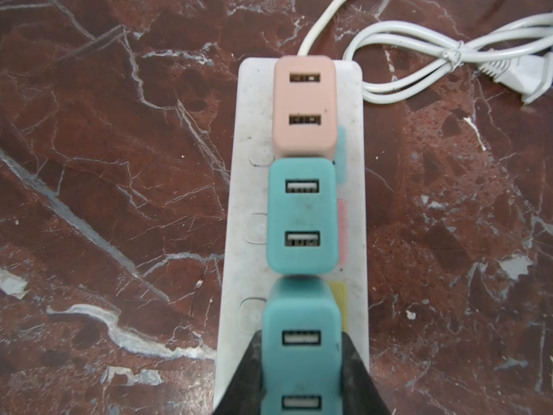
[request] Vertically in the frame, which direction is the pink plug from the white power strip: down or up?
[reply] Up.
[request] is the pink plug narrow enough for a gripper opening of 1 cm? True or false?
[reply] False.
